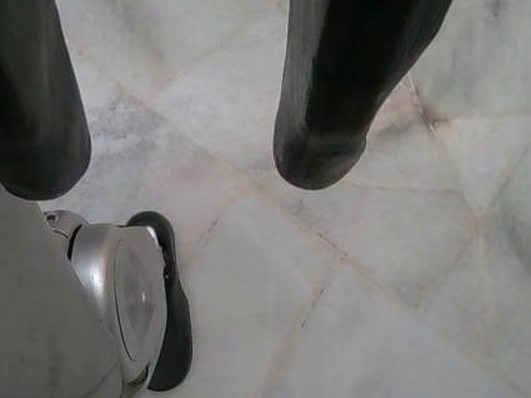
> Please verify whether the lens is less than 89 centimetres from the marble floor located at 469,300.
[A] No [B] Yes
[B] Yes
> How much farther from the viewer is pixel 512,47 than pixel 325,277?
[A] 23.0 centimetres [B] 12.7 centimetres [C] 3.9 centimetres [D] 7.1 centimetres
[B] 12.7 centimetres
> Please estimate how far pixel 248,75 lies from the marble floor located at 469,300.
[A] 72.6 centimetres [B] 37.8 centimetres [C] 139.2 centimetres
[B] 37.8 centimetres
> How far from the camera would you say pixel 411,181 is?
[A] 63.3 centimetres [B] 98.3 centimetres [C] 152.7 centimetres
[A] 63.3 centimetres
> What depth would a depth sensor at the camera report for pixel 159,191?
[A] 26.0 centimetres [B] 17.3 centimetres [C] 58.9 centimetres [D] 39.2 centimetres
[C] 58.9 centimetres
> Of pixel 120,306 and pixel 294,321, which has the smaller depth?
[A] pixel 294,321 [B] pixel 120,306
[B] pixel 120,306
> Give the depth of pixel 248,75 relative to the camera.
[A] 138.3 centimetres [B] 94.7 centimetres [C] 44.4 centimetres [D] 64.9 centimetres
[D] 64.9 centimetres
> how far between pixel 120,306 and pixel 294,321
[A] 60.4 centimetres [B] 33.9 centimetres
[B] 33.9 centimetres
